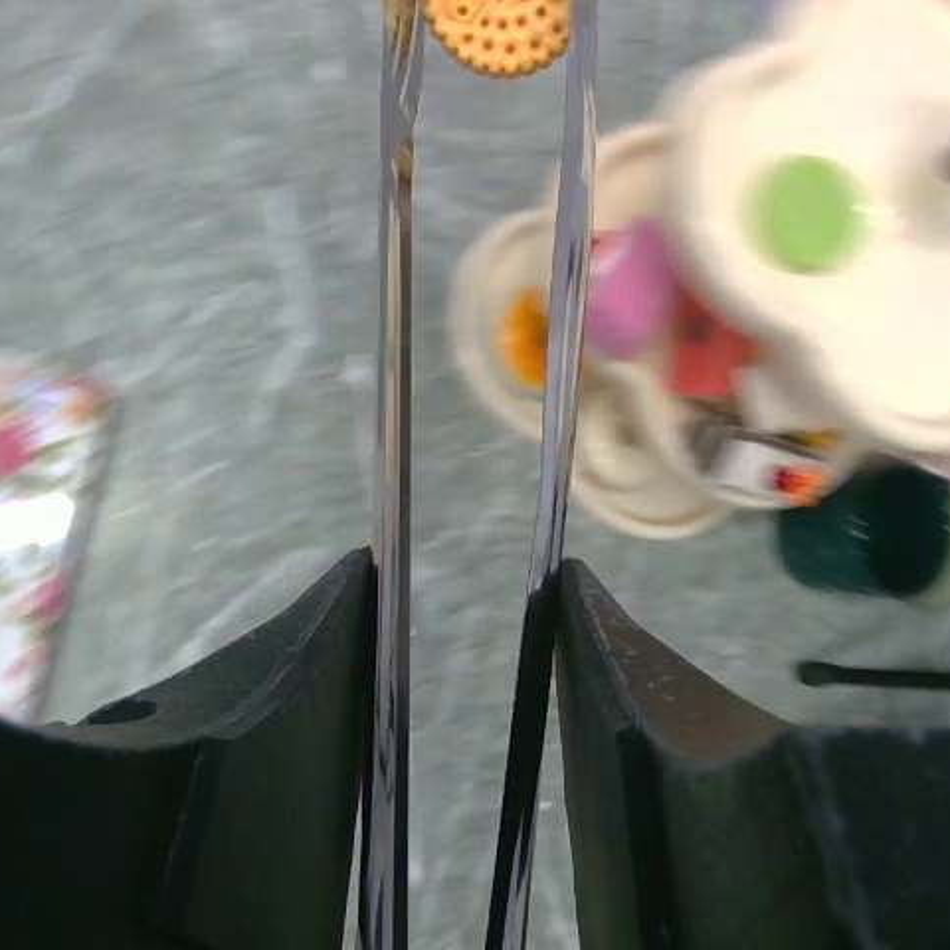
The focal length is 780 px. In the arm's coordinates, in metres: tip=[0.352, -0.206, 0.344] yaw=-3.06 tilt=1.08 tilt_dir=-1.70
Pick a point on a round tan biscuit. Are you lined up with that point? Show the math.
Round tan biscuit: at (497, 30)
Going straight down, the gripper lands at: (291, 590)
Gap right in the image ≈ 0.000 m
Gap up in the image ≈ 0.108 m
Image right, in the arm's axes = (cos(yaw), sin(yaw)) = (cos(-3.06), sin(-3.06)) = (-0.997, -0.082)
Image up, in the arm's axes = (-sin(yaw), cos(yaw)) = (0.082, -0.997)
Move = gap right · image right + gap up · image up = 0.000 · (-0.997, -0.082) + 0.108 · (0.082, -0.997) = (0.009, -0.108) m
Target = tip + move = (0.352, -0.206) + (0.009, -0.108) = (0.361, -0.314) m
Distance to move = √(0.009² + (-0.108)²) = 0.108 m
Lined up (within 0.02 m)? 0.108 ≥ 0.02, so no
